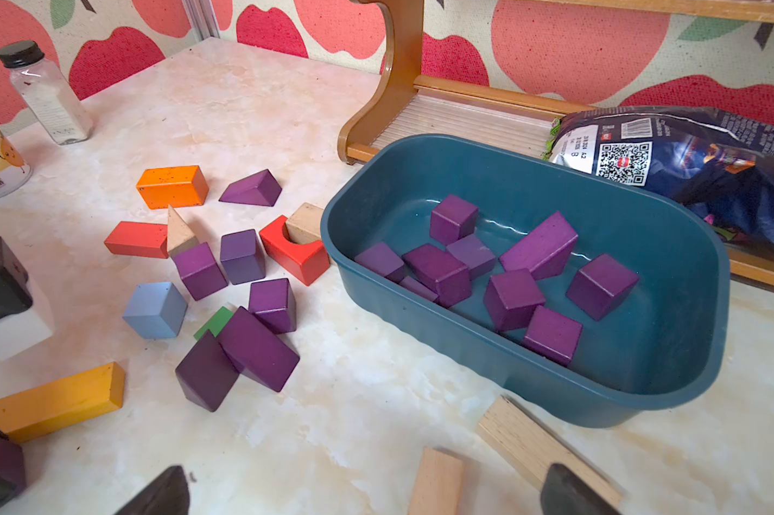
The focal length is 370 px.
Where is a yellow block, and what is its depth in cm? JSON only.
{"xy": [31, 414], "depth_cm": 24.5}
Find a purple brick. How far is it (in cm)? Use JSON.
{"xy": [541, 253], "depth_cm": 28.6}
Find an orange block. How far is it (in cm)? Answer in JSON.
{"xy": [169, 186], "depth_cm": 37.4}
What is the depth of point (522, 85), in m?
0.464
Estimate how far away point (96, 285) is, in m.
0.334
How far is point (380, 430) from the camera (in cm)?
23.8
